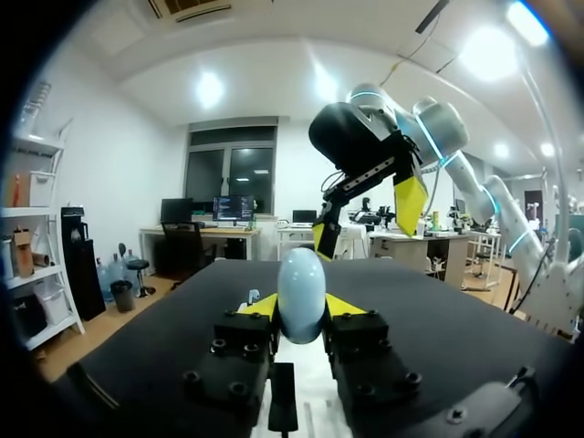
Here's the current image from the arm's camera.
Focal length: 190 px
Input: Find the distance between the surface at (212,85) and the surface at (245,264). (Unit: metres) Just the number.
Output: 2.25
Input: Need depth of the surface at (302,158) from the camera. (Unit: metres) Just the number.
Output: 2.81
Input: Which is the more distant of the surface at (374,90) and the surface at (212,85)?
Output: surface at (212,85)
